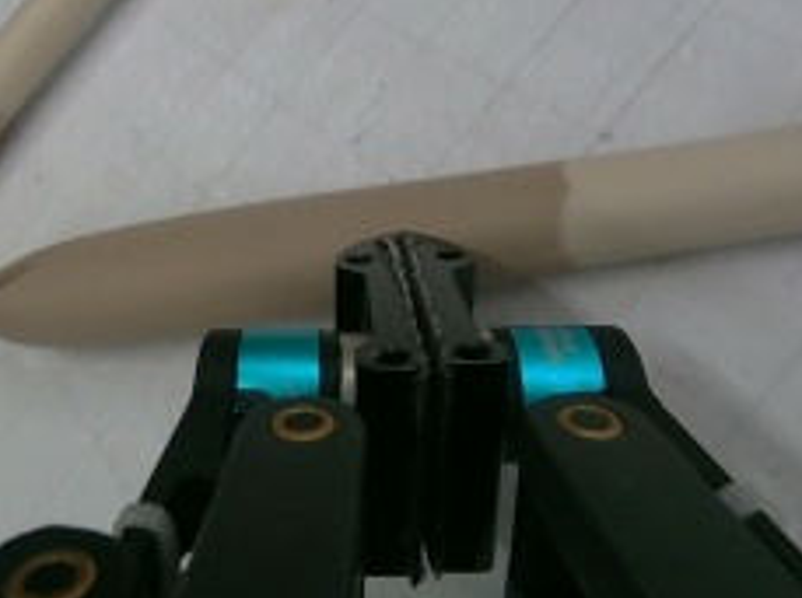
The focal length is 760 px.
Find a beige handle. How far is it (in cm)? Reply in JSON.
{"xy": [187, 274], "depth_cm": 11.5}
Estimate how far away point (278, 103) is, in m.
0.148
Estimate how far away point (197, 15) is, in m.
0.171
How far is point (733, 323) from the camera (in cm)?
9.2
